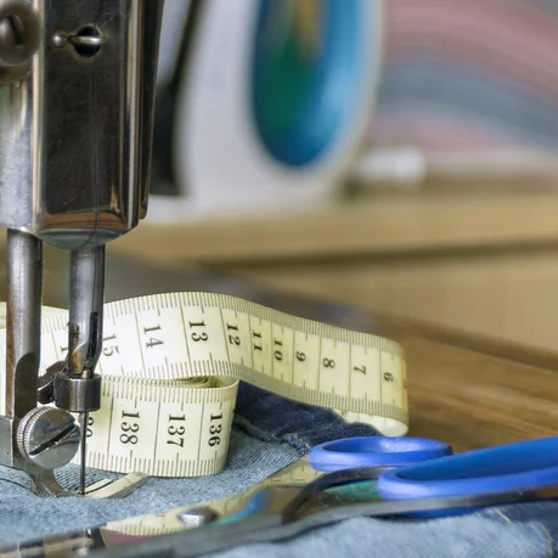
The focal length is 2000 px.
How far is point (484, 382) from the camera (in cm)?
55.9
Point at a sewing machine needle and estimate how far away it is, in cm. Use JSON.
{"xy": [83, 449], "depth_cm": 41.8}
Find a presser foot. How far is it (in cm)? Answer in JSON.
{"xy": [39, 447], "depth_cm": 40.7}
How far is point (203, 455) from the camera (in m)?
0.44
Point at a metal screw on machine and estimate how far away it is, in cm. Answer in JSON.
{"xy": [49, 437], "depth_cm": 40.8}
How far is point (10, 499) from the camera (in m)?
0.41
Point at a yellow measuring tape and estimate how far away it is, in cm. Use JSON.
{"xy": [176, 373], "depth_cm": 45.6}
